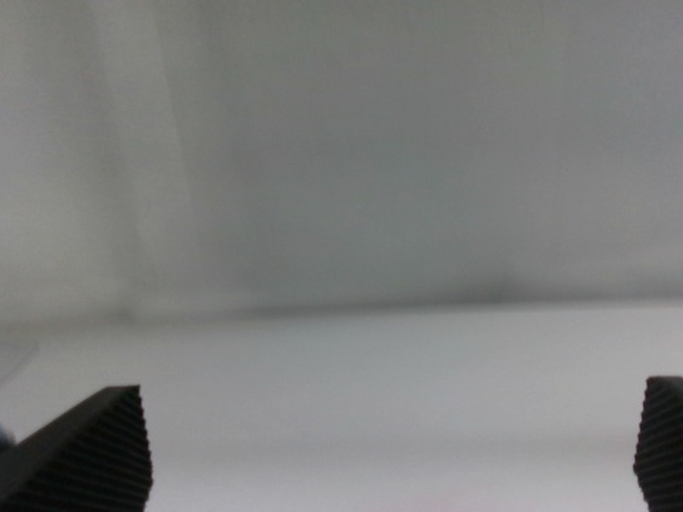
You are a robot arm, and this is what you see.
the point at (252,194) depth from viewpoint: 60.8 cm
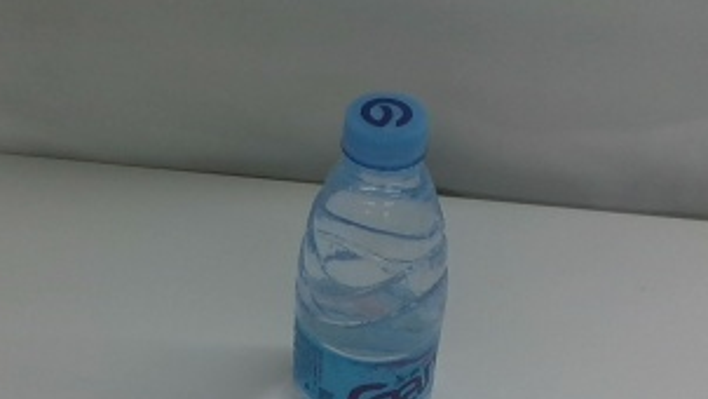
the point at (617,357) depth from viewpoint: 53.2 cm
